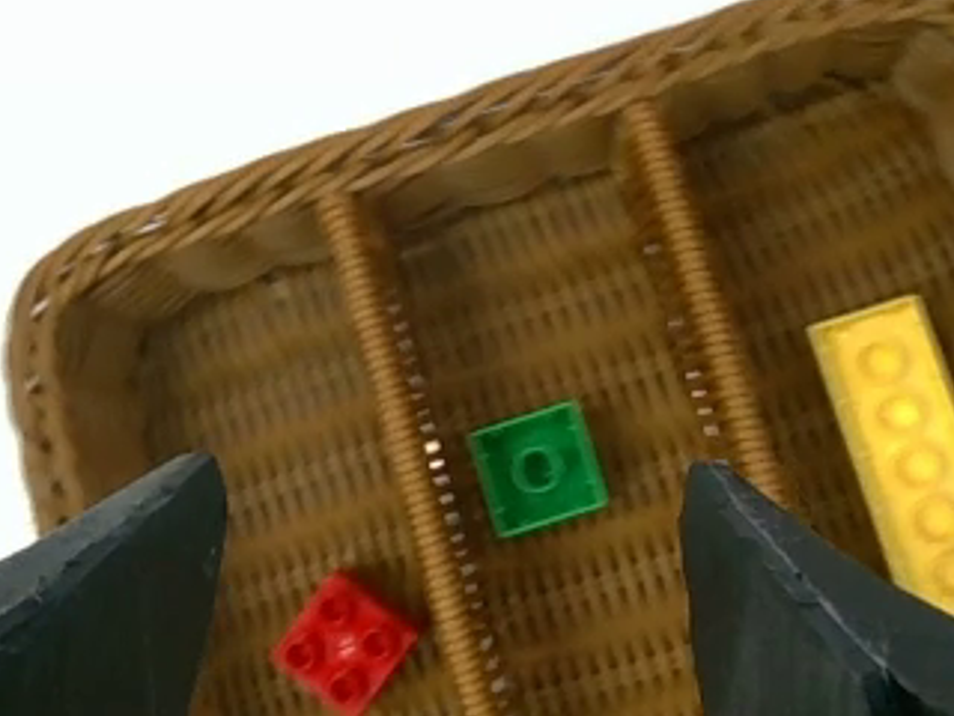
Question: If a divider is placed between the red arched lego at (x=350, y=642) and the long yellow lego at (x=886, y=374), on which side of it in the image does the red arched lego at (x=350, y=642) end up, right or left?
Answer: Left

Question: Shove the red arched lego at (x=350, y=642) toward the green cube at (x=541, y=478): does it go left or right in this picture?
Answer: Right

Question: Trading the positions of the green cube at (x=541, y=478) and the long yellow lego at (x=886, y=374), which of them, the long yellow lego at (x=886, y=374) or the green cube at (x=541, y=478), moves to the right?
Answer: The green cube

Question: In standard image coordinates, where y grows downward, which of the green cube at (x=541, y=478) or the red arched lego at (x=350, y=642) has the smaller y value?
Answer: The green cube

